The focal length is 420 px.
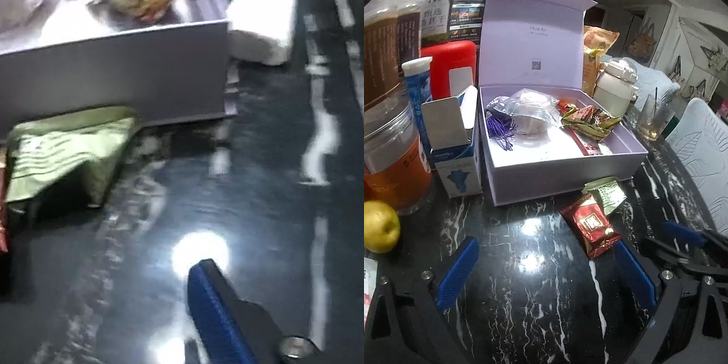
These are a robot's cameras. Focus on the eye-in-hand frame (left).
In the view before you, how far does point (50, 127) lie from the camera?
18.9 cm

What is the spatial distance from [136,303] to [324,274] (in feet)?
0.259

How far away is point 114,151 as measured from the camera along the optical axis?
0.184 metres

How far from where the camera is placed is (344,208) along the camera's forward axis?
7.34 inches

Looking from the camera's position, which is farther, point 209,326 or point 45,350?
point 45,350

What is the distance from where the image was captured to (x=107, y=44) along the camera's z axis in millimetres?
177

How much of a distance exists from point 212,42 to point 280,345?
0.141 m

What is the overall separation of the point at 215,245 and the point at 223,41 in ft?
0.297

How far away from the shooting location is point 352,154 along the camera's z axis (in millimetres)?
205

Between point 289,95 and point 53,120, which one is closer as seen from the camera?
point 53,120

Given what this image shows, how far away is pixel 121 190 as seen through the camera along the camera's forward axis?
0.194m

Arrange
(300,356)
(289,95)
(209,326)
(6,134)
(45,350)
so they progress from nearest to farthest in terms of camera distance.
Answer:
1. (300,356)
2. (209,326)
3. (45,350)
4. (6,134)
5. (289,95)

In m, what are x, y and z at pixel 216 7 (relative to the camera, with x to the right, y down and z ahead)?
(0.021, -0.085, 0.196)

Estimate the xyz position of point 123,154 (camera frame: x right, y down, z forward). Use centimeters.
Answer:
(-3.0, -1.4, 20.8)

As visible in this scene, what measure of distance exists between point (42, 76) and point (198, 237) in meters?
0.103

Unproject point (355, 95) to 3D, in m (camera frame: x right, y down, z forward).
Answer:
(0.106, -0.048, 0.232)

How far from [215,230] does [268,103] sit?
0.282ft

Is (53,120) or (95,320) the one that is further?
(53,120)

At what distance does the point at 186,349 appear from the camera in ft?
0.491

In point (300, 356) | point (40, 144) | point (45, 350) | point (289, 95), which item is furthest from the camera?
point (289, 95)

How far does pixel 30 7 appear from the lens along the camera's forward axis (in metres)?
0.260

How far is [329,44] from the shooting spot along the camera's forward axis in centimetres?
26.2

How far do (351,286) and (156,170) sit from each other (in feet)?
0.347
